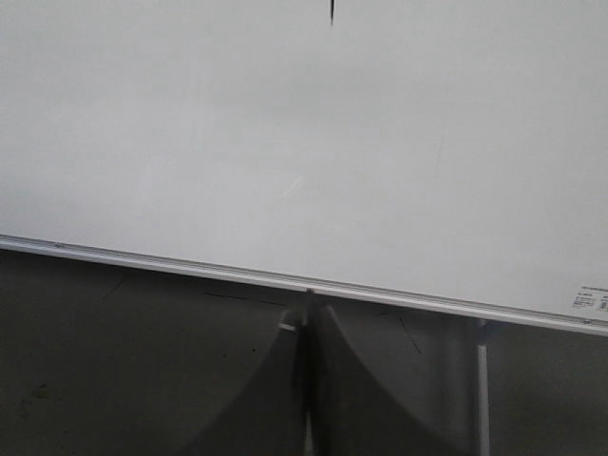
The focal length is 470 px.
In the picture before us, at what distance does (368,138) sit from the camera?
1.224 ft

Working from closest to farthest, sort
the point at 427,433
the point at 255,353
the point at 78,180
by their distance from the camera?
the point at 427,433, the point at 78,180, the point at 255,353

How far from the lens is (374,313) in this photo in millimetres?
1146

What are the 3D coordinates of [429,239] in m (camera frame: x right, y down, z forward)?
(0.115, 0.020, 0.418)

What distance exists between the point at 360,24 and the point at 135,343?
0.99 meters

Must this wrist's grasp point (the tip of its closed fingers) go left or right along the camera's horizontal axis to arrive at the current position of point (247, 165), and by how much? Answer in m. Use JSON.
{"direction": "left", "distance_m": 0.049}

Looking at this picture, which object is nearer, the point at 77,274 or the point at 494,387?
the point at 494,387

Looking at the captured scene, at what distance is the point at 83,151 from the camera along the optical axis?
414mm

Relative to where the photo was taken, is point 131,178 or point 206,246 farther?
point 206,246

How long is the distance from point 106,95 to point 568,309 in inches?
17.75

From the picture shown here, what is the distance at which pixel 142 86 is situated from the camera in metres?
0.37

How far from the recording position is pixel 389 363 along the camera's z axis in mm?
1094

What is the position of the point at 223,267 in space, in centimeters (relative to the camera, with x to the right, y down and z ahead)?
(-7.8, 5.0, 46.9)

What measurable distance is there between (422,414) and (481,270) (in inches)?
28.92

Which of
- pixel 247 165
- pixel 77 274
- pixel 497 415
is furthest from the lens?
pixel 77 274

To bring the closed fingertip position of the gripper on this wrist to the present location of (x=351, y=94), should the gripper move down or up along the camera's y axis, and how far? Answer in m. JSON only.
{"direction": "up", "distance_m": 0.125}

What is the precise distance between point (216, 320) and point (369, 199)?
32.30 inches

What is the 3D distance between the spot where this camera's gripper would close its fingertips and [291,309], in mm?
1053

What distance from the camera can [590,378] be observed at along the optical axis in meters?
1.02

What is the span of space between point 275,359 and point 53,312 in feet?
4.02

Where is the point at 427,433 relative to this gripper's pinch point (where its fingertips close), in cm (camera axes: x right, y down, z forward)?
(1.4, -0.2, -5.1)

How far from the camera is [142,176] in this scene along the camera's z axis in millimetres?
420

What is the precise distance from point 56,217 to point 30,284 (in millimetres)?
850

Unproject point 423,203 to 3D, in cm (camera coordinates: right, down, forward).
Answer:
(10.4, -1.1, 39.9)

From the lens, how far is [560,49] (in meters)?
0.32

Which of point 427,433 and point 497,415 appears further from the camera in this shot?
point 497,415

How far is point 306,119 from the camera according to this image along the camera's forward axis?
371 mm
